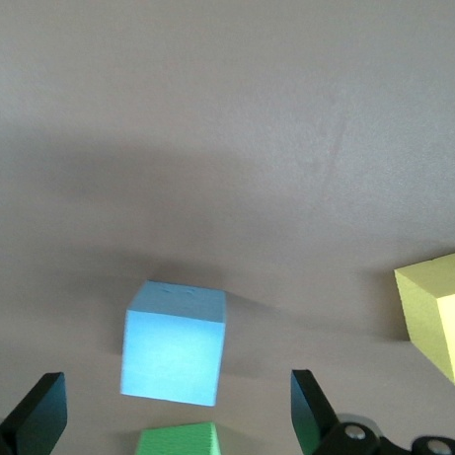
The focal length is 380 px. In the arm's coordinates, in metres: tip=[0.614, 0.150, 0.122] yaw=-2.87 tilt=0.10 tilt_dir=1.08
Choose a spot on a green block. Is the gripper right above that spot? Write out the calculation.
Green block: at (178, 449)
Spot straight below the gripper: (194, 307)
Gap right in the image ≈ -0.017 m
Gap up in the image ≈ -0.123 m
Image right, in the arm's axes = (cos(yaw), sin(yaw)) = (cos(-2.87), sin(-2.87)) = (-0.963, -0.268)
Image up, in the arm's axes = (-sin(yaw), cos(yaw)) = (0.268, -0.963)
Move = gap right × image right + gap up × image up = -0.017 × (-0.963, -0.268) + (-0.123) × (0.268, -0.963) = (-0.017, 0.123) m
Goal = tip + move = (0.614, 0.150) + (-0.017, 0.123) = (0.597, 0.273) m
Distance to move = √((-0.017)² + 0.123²) = 0.124 m
Lined up (within 0.02 m)? 0.124 ≥ 0.02, so no
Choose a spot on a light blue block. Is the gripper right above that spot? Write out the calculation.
Light blue block: at (176, 321)
Spot straight below the gripper: (194, 307)
Gap right in the image ≈ -0.011 m
Gap up in the image ≈ -0.004 m
Image right, in the arm's axes = (cos(yaw), sin(yaw)) = (cos(-2.87), sin(-2.87)) = (-0.963, -0.268)
Image up, in the arm's axes = (-sin(yaw), cos(yaw)) = (0.268, -0.963)
Move = gap right × image right + gap up × image up = -0.011 × (-0.963, -0.268) + (-0.004) × (0.268, -0.963) = (0.010, 0.007) m
Goal = tip + move = (0.614, 0.150) + (0.010, 0.007) = (0.624, 0.157) m
Distance to move = √(0.010² + 0.007²) = 0.012 m
Lined up (within 0.02 m)? 0.012 < 0.02, so yes
